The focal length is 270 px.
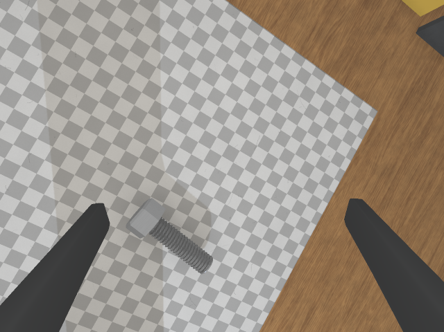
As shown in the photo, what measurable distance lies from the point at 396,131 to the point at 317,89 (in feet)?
4.233

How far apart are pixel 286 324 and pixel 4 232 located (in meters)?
1.313

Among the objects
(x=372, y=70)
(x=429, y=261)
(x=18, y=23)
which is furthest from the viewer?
(x=429, y=261)

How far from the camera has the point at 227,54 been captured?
0.703ft

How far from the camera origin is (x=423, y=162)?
4.320 ft

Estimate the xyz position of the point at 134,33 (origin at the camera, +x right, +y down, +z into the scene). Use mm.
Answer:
(-66, -99, 199)

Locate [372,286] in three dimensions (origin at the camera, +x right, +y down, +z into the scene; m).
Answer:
(0.737, 0.594, 1.302)

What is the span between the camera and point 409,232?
1.326m

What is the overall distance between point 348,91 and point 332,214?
110.8 cm

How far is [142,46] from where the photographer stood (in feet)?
0.659

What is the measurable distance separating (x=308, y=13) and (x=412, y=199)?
40.18 inches

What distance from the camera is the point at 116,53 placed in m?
0.197

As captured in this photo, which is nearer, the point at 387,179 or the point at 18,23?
the point at 18,23

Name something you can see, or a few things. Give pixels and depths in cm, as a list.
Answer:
- bolt (168, 235): 19.6 cm

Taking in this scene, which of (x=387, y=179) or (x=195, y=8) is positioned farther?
(x=387, y=179)

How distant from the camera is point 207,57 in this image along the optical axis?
8.31 inches

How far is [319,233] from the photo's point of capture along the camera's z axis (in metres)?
1.222

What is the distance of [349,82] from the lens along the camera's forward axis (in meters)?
1.204
